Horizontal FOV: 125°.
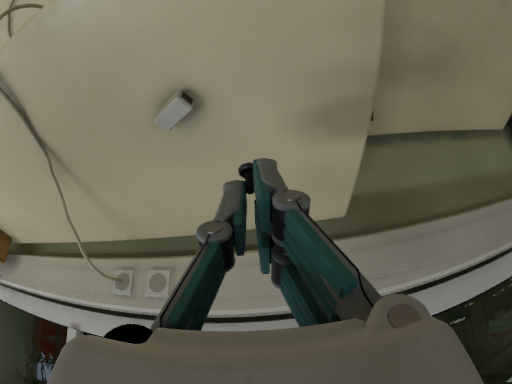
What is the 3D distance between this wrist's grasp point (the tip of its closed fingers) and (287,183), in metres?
0.172

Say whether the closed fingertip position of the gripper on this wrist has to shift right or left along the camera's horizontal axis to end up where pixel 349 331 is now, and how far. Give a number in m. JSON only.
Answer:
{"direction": "right", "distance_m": 0.021}

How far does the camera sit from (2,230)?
1.298 ft

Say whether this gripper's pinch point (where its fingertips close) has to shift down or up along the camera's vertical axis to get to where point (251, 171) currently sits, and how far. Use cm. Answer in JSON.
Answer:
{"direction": "up", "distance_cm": 2.0}

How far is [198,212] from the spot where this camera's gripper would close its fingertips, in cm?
22.7

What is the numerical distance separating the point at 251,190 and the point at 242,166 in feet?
0.054

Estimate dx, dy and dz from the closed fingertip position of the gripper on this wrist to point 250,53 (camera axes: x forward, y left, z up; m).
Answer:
(0.032, 0.001, 0.116)

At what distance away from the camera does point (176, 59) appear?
16.0 centimetres

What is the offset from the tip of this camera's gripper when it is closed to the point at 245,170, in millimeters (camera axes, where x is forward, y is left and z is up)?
(12, 4, 21)

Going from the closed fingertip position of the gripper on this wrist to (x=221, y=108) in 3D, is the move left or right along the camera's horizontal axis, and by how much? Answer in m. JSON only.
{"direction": "left", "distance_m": 0.028}

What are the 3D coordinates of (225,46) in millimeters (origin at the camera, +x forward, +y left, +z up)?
(156, 23, 112)

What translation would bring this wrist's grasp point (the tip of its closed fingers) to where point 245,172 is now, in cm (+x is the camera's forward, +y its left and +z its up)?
(1.4, 0.4, 2.0)

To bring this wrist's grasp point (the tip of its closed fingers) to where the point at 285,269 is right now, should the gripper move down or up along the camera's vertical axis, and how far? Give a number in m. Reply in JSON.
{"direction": "down", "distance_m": 0.023}

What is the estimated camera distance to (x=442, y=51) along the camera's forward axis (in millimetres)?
324

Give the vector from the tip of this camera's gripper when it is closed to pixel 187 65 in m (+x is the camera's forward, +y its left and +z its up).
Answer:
(0.036, 0.052, 0.110)

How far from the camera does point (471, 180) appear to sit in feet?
1.391

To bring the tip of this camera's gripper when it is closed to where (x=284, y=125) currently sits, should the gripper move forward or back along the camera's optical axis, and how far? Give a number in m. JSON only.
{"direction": "forward", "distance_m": 0.092}

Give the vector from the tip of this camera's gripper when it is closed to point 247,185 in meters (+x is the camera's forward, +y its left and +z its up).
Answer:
(0.006, 0.002, 0.012)
